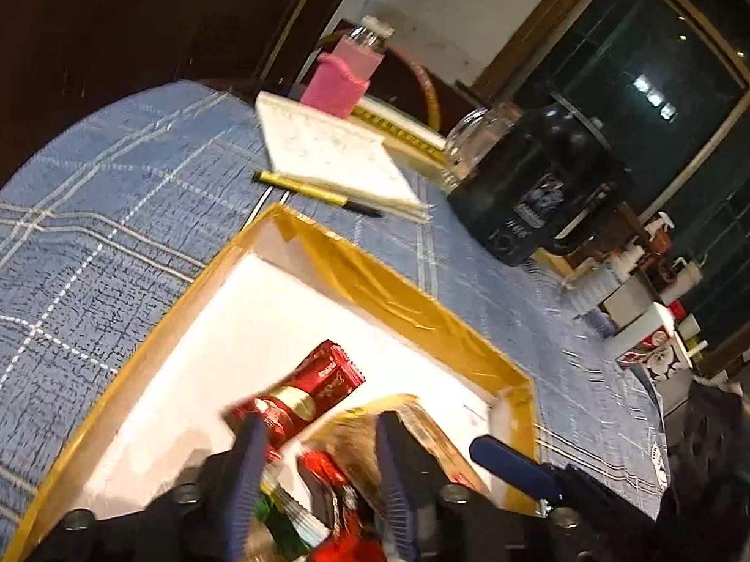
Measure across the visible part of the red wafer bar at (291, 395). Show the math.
Real size ~ 2.7 cm
Edge pixels: (281, 380), (311, 422)
Size in the image = sqrt((311 - 281)**2 + (422 - 380)**2) = 52 px
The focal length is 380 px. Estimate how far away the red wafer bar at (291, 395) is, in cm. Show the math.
Distance from the camera = focal length * real size / size in the image = 380 * 2.7 / 52 = 19.7 cm
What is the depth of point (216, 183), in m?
0.274
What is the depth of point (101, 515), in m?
0.120
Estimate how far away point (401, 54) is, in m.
1.313
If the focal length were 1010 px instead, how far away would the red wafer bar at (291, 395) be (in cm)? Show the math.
Distance from the camera = focal length * real size / size in the image = 1010 * 2.7 / 52 = 52.4 cm
